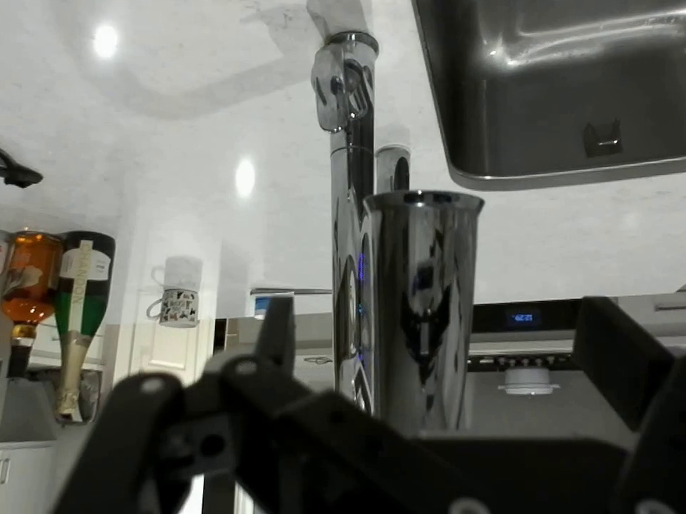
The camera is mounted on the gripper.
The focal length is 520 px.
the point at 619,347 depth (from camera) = 5.4 in
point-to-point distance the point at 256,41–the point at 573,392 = 119.7 in
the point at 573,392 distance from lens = 118.2 in
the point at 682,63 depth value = 29.5 in
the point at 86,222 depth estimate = 36.4 in
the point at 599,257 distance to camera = 43.5 in
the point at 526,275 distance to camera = 48.8 in
